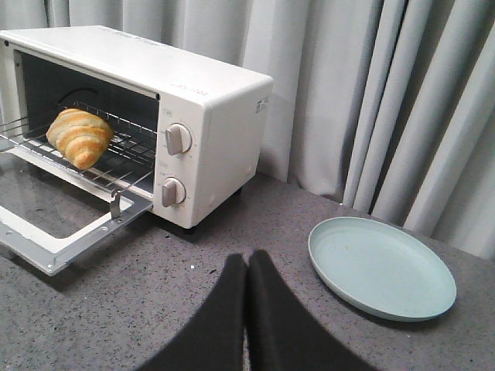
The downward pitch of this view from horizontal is 29°.
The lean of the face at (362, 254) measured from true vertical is 89°.
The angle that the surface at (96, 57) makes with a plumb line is 88°.
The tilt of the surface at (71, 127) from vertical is 61°.
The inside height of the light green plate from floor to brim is 2.2 centimeters.
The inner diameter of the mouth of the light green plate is 19.3 centimeters.
